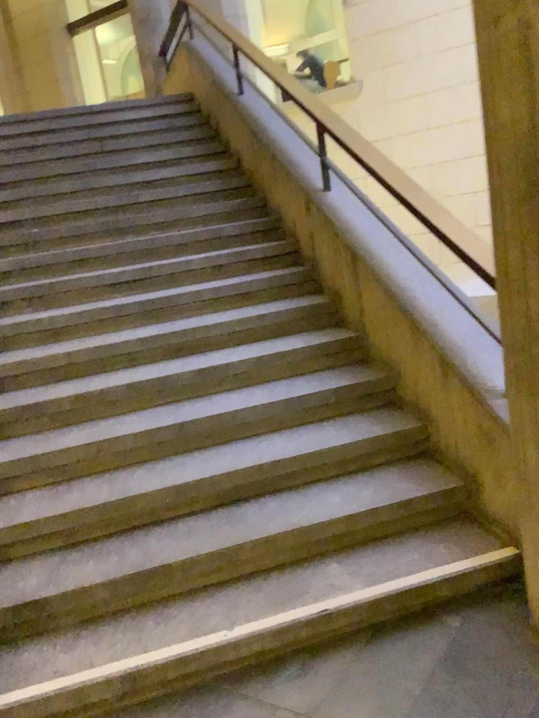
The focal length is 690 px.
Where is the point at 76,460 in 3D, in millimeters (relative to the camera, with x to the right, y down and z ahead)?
(-843, 442, 3035)

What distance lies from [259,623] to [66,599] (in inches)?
27.1

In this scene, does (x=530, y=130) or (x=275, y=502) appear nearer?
(x=530, y=130)

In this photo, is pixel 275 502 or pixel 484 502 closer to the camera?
pixel 484 502

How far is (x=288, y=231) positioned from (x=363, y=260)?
1.05 metres

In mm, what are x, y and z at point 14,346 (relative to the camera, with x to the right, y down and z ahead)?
(-1335, -68, 3641)

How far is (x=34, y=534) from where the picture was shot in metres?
2.68

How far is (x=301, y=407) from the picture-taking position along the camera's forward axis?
10.6ft

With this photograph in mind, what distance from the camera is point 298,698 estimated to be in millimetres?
2094

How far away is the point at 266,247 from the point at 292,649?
2733mm

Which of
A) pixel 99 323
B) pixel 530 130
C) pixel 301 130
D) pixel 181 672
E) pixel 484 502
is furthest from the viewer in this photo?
pixel 301 130

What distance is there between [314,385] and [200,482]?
2.74 ft

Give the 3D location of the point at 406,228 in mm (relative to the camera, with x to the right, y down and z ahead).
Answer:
(590, -563, 2976)

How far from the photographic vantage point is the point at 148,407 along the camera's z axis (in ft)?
10.7

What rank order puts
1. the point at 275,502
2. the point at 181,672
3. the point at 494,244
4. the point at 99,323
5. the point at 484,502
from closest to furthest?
the point at 494,244, the point at 181,672, the point at 484,502, the point at 275,502, the point at 99,323

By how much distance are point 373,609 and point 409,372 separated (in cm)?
112

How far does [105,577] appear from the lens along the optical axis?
244cm

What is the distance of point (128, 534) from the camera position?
8.96 feet

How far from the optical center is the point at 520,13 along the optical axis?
5.46ft

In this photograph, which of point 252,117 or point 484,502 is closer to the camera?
point 484,502

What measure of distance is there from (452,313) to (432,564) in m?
1.07

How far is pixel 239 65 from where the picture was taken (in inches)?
190

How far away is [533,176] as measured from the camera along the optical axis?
1743 millimetres
